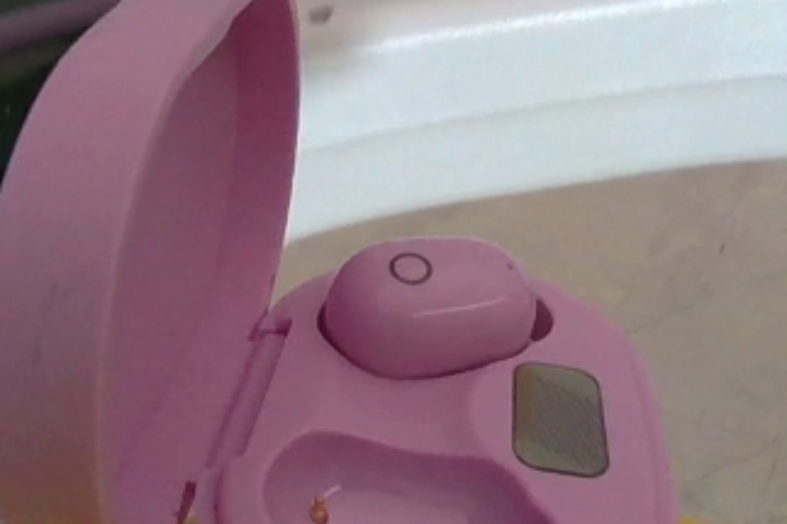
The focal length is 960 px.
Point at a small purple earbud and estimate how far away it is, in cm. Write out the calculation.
Position in the image: (417, 308)
Edges: (325, 309), (534, 309)
Span in the image = 534 − 325 = 209 px
True span ≈ 2.1 cm
Depth = focal length × true span ÷ span in the image = 960 × 2.1 ÷ 209 = 9.6 cm
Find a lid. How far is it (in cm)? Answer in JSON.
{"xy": [147, 88], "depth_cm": 5.9}
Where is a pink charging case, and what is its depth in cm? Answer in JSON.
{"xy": [412, 452], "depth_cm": 8.3}
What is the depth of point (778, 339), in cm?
46.8
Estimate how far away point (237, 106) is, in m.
0.101
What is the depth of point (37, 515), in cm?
6.1
